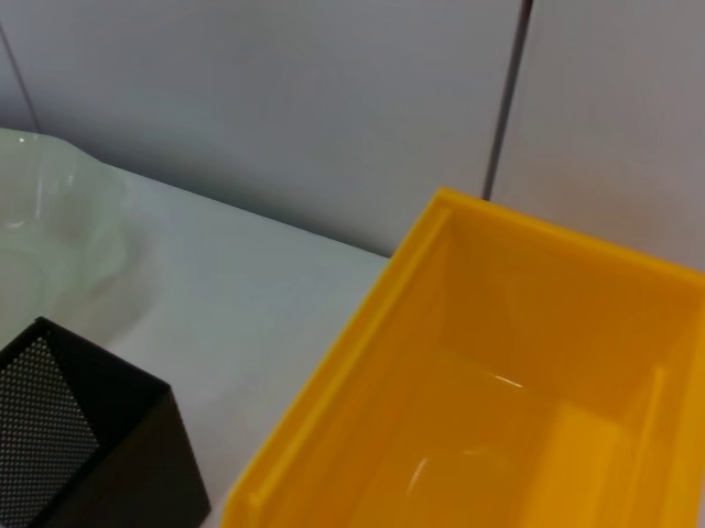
How far is the point at (496, 385) beyond the pen holder at (77, 439) as seen from the camera?
0.079m
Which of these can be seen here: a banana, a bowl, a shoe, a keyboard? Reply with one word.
Bowl
Answer this for the image: the point at (643, 39) closer to the camera than the point at (291, 210)? Reply YES or NO.
YES
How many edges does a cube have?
12 edges
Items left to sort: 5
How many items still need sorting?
5 items
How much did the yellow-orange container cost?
I can't tell its price from a photo.
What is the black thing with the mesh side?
It looks like a black mesh holder, such as a pen holder.
